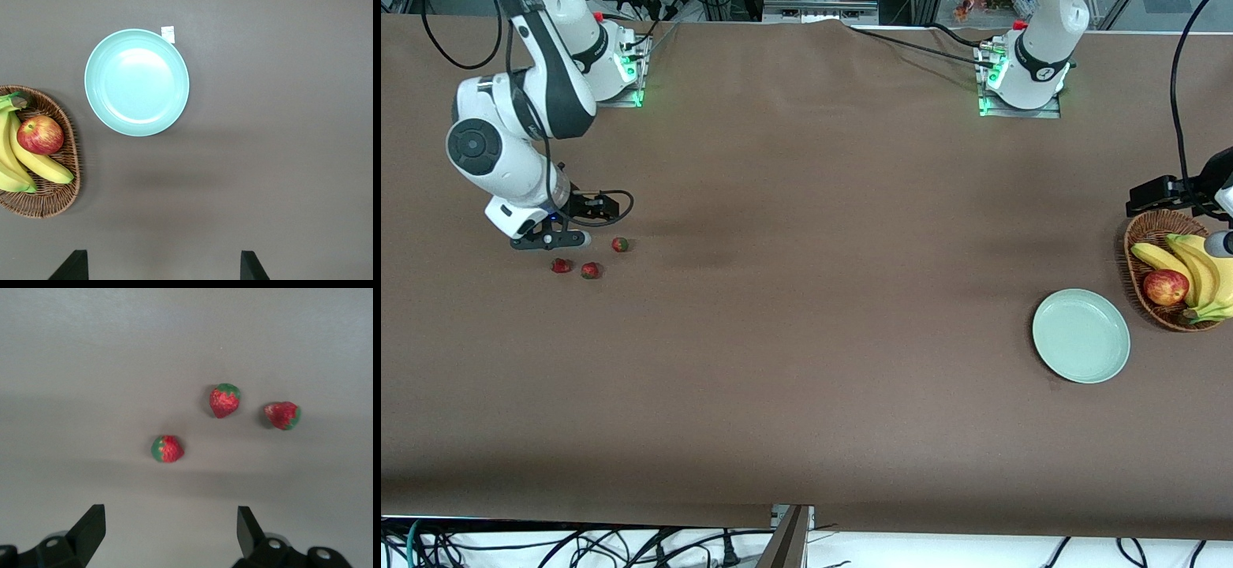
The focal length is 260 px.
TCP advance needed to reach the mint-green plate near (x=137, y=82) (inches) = 14.2
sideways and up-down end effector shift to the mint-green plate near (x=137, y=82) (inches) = left by 3.0, then up by 7.1
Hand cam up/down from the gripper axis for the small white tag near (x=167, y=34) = up
